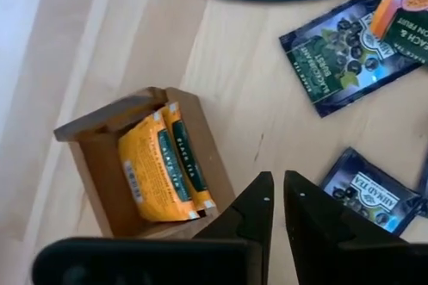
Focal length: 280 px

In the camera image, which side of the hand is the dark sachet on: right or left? right
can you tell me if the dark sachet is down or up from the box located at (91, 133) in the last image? down
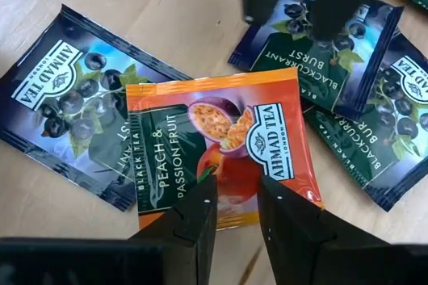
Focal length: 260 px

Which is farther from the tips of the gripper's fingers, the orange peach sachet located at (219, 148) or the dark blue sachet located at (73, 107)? dark blue sachet
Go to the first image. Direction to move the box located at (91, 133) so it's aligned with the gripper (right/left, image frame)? right
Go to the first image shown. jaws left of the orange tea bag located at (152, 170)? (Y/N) N
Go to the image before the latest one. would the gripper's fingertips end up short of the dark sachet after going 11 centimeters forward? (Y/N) N
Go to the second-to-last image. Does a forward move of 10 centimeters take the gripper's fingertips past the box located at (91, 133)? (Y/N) Y
